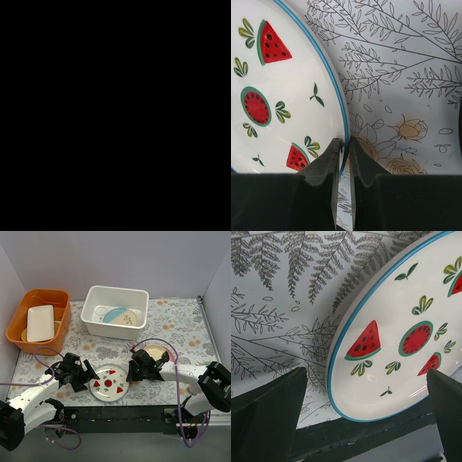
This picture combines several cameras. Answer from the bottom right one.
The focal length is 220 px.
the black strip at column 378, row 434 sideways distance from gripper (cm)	1.7 to the right
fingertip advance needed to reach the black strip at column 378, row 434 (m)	0.030
